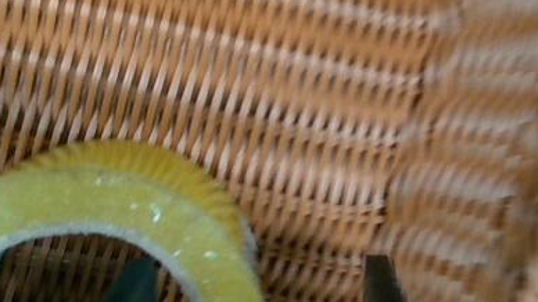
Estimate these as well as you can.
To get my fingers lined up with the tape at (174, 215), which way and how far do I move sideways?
0.8 in left.
